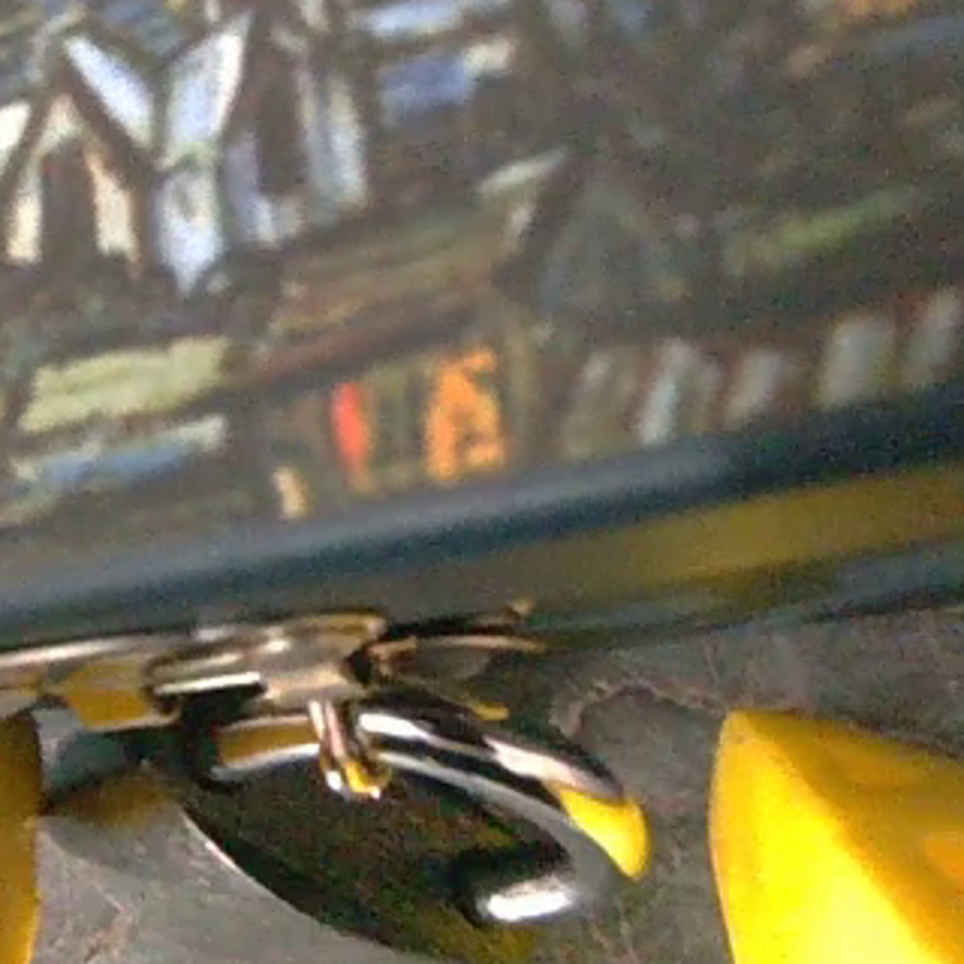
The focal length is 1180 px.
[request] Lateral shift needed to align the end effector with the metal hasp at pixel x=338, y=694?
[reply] left 0.3 cm
